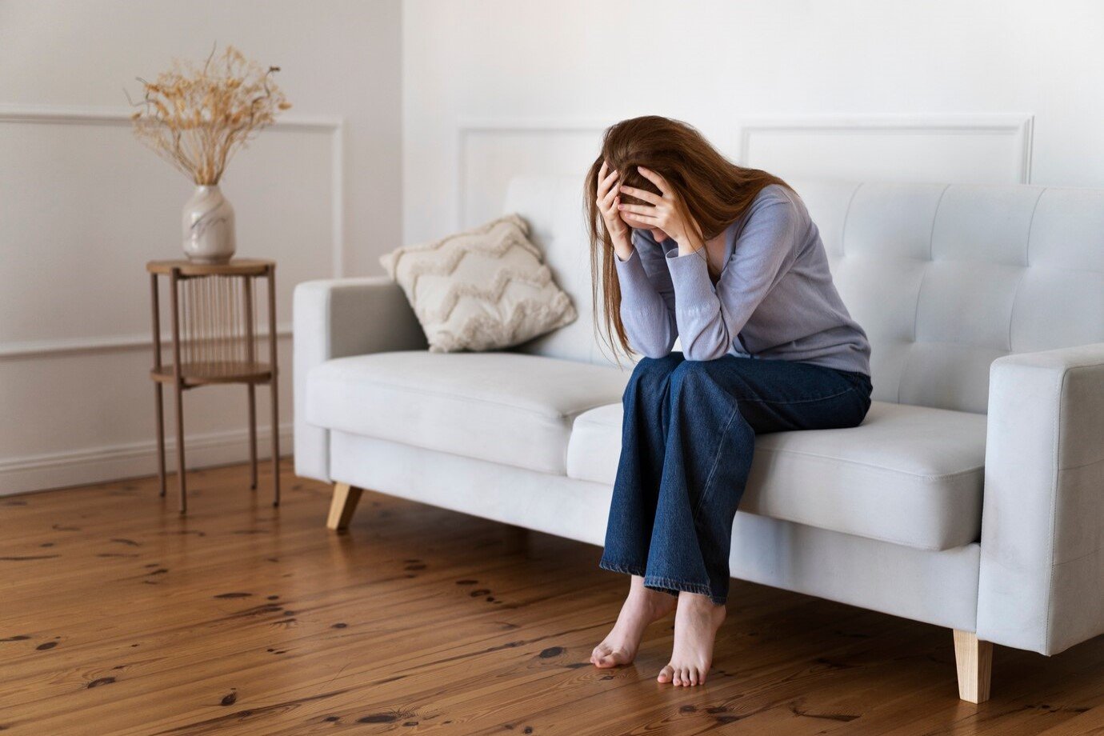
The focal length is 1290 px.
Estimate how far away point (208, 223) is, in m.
3.520
